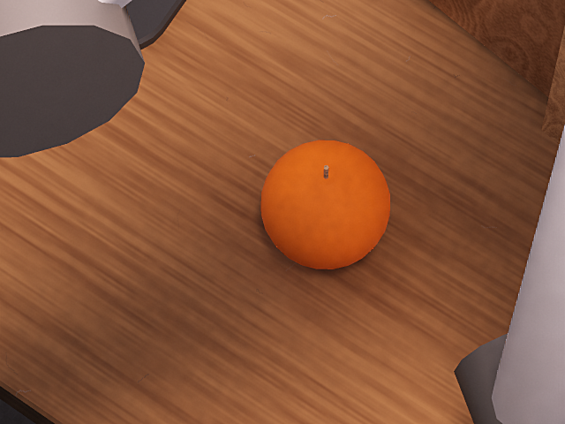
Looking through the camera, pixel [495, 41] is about 42.7 in away.
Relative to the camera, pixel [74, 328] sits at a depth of 40.6 in.
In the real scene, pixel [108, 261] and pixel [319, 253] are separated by 4.8 in, point to point.
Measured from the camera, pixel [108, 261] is 41.3 in away.
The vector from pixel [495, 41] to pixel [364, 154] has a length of 4.7 in.
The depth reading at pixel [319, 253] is 39.5 in.
